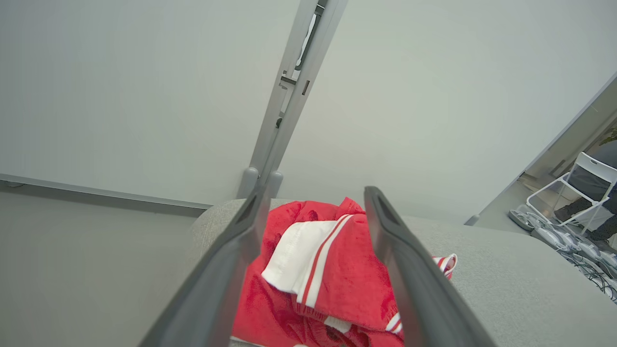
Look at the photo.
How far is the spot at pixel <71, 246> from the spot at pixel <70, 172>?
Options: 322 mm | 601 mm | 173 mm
173 mm
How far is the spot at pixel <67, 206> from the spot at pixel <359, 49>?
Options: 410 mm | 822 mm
822 mm
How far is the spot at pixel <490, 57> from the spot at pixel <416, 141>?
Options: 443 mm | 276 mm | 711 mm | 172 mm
276 mm
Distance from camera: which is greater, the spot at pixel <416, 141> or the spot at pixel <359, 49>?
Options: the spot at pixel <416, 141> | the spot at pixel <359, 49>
the spot at pixel <416, 141>
